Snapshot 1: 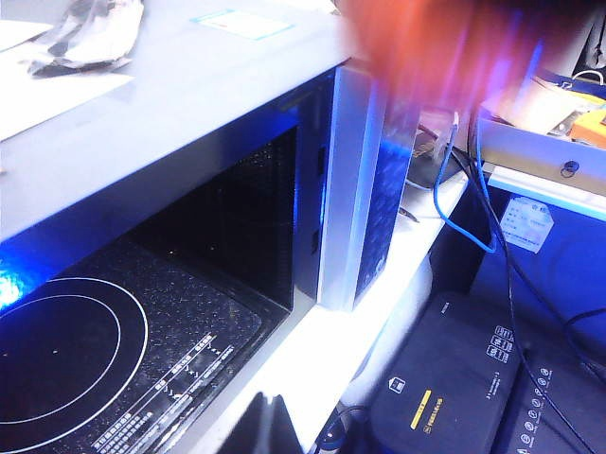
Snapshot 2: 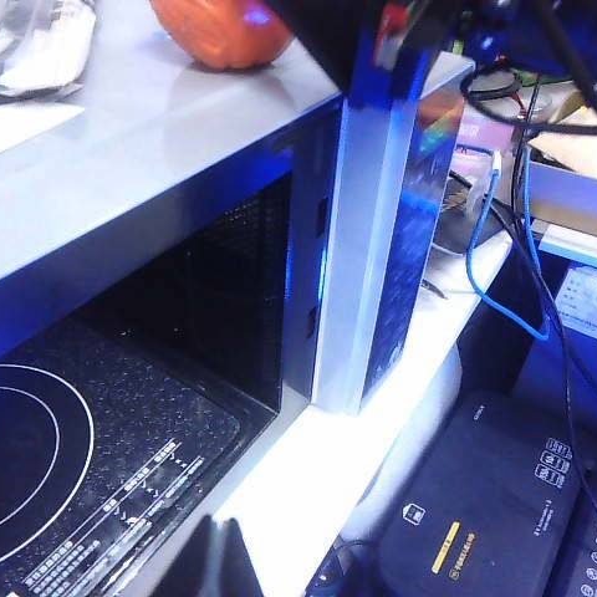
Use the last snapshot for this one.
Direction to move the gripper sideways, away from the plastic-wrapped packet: right.
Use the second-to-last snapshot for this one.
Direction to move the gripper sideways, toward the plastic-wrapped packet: left.
